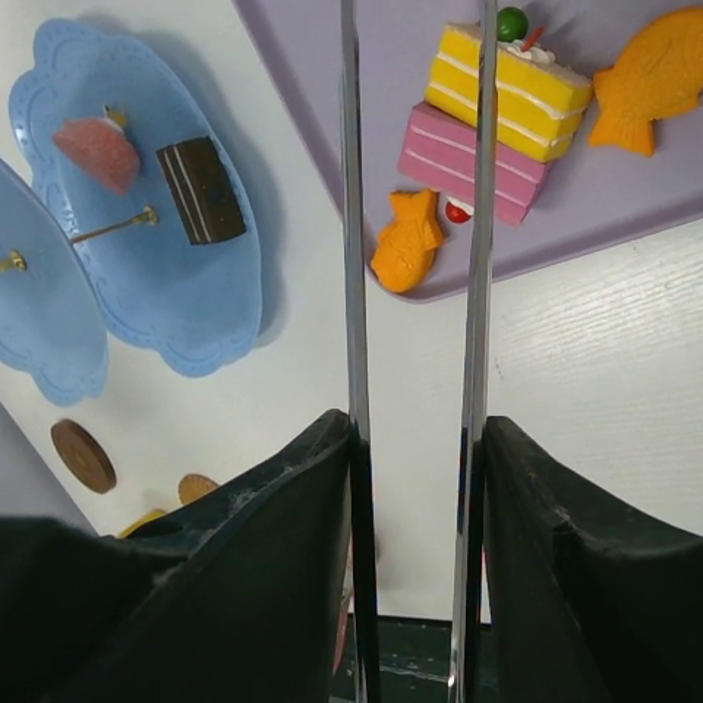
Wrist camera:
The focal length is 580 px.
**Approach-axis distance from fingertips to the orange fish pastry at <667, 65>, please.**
Roughly 13.5 cm

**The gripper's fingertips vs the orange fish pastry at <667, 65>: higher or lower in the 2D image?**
Lower

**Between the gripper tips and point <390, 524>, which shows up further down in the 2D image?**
Point <390, 524>

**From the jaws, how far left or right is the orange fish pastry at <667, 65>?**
Right: 9.1 cm

